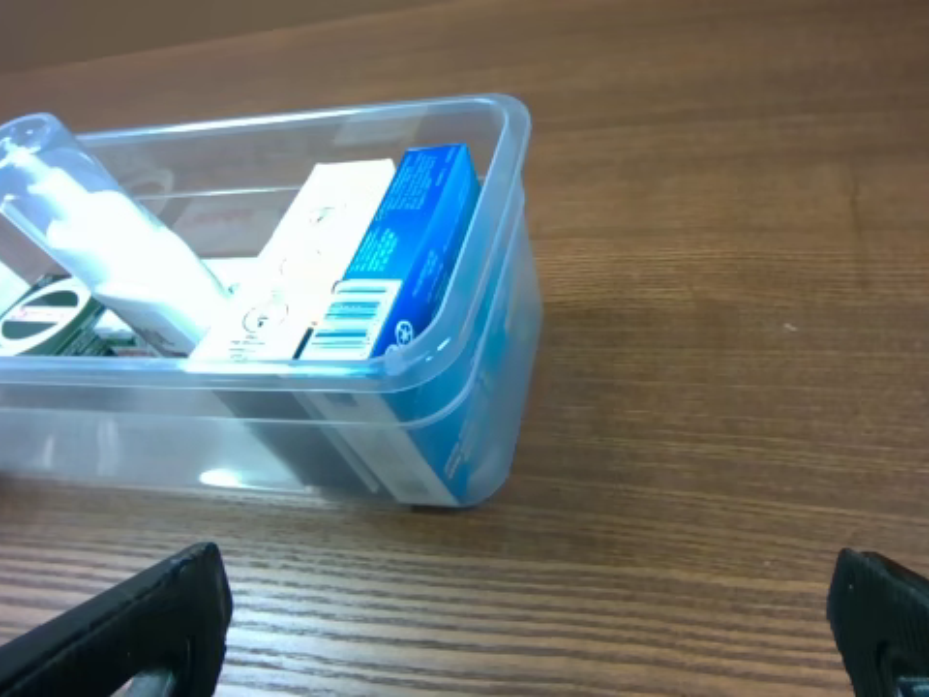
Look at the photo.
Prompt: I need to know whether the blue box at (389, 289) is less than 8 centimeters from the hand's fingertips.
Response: No

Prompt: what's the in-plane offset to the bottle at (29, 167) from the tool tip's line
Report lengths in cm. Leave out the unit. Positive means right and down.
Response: -15.4, -4.3

